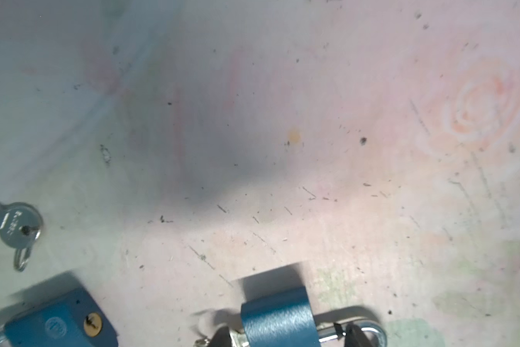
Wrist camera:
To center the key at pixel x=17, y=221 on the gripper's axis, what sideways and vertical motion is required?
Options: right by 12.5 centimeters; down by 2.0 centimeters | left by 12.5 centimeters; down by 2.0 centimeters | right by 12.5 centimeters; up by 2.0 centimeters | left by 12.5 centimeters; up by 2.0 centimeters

left by 12.5 centimeters; up by 2.0 centimeters

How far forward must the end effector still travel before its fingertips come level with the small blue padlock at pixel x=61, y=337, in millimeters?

21 millimeters

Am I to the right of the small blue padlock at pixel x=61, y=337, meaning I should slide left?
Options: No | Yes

Yes

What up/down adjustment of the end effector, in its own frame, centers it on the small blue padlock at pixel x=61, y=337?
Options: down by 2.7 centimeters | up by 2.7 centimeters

down by 2.7 centimeters

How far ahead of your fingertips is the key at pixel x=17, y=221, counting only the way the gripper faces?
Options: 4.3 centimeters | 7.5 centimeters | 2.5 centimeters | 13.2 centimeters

4.3 centimeters

